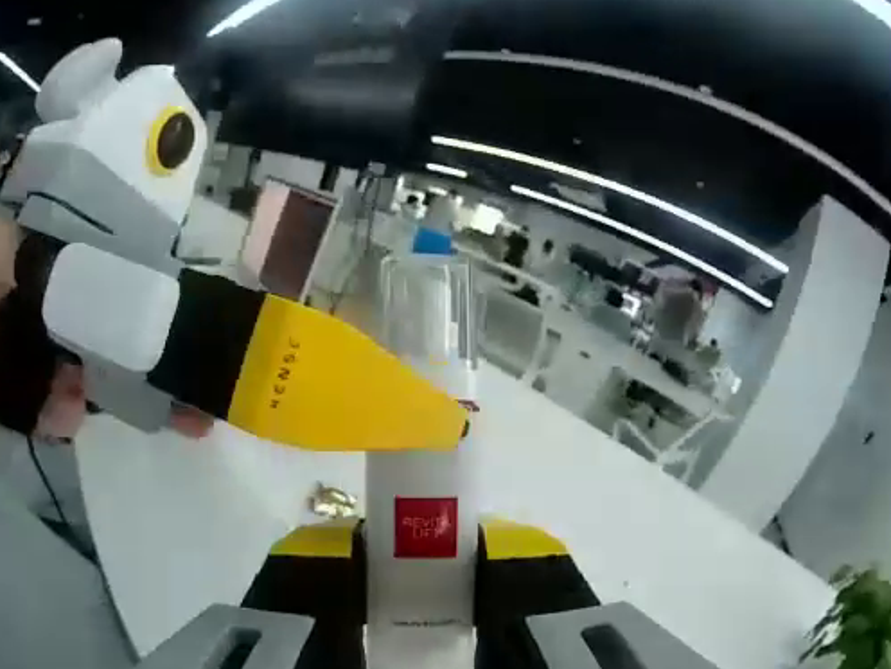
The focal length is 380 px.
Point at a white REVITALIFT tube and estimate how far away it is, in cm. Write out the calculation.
Pixel: (419, 490)
Edge pixels: (368, 472), (474, 473)
Span in the image = √((474 - 368)² + (473 - 472)²) = 106 px
Physical span ≈ 2.6 cm
Depth = focal length × physical span / span in the image = 380 × 2.6 / 106 = 9.3 cm
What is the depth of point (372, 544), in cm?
8.7
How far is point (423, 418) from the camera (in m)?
0.08
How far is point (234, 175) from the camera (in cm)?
416.8
